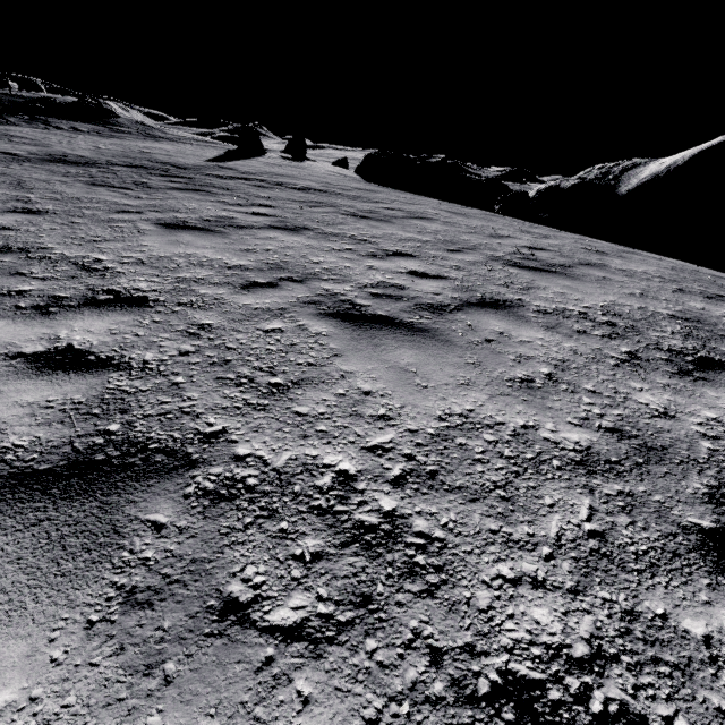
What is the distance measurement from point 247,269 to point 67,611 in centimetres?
383

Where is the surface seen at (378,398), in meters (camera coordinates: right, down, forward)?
(0.11, 0.24, 2.48)

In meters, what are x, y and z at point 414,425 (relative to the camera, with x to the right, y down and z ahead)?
(0.32, 0.40, 2.28)

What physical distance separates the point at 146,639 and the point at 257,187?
11441 mm

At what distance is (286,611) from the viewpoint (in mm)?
1306

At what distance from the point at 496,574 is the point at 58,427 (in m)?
2.28

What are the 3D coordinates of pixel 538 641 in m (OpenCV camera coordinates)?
(0.64, 1.01, 1.32)

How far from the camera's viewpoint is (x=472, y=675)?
121cm

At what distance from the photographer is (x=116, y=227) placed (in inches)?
213

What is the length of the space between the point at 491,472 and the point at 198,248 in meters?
4.72

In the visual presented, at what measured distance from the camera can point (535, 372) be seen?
120 inches

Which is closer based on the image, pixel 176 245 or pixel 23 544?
pixel 23 544

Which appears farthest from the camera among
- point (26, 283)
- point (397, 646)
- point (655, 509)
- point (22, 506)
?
point (26, 283)

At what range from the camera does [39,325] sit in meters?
2.79

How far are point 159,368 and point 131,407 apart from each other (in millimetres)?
423

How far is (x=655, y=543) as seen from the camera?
5.70 feet

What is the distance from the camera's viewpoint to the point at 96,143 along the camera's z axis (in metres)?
15.2

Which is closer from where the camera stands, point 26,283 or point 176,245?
point 26,283

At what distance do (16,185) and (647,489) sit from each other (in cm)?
1073

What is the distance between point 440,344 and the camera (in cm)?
329

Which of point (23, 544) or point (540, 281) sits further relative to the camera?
point (540, 281)

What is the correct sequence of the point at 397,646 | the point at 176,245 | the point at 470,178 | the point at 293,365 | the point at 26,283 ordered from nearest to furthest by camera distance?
1. the point at 397,646
2. the point at 293,365
3. the point at 26,283
4. the point at 176,245
5. the point at 470,178

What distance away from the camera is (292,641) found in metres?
1.23
